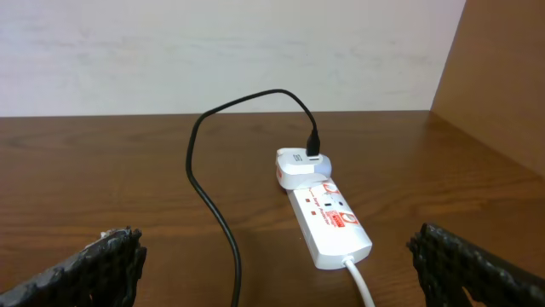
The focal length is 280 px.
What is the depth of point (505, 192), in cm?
42.3
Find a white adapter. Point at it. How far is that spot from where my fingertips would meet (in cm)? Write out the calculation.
Where the fingertips would meet: at (269, 253), depth ≈ 9.5 cm
White adapter: at (303, 170), depth ≈ 34.4 cm
Forward = object depth - fingertip depth = 34.4 - 9.5 = 24.9 cm
Right of the fingertips ≈ 4.2 cm
Down from the fingertips ≈ -1.2 cm
Total distance = √(forward² + right² + down²) = √(24.9² + 4.2² + (-1.2)²) = 25.3 cm
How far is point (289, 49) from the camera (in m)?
0.578
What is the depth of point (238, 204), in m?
0.365
